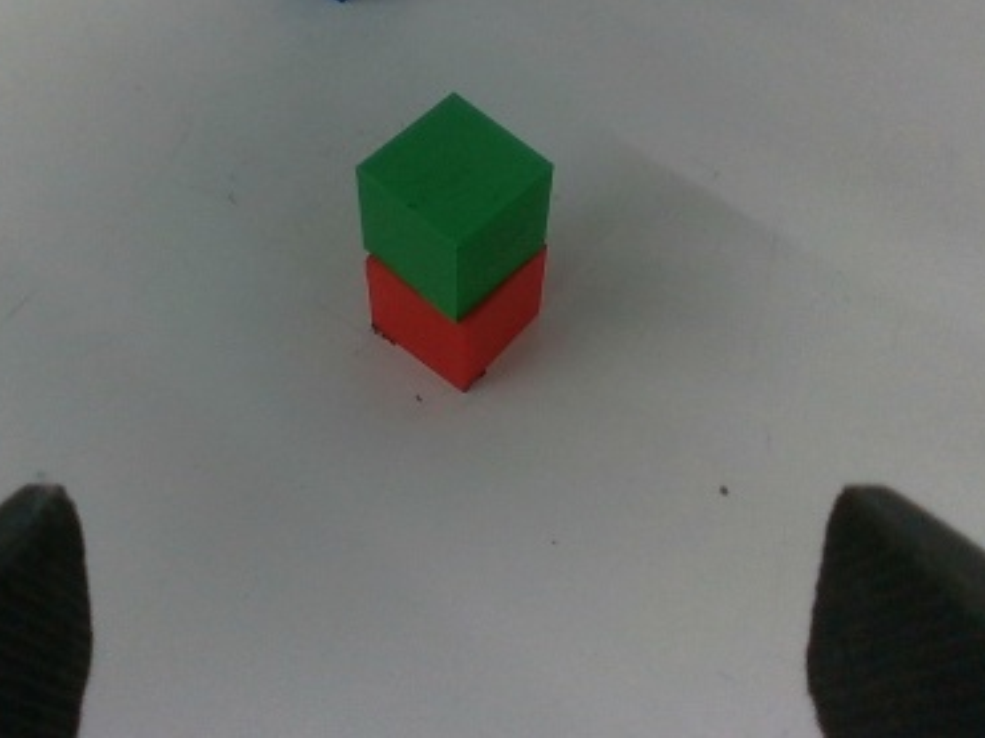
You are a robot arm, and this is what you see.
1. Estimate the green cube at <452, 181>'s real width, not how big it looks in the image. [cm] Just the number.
6.5
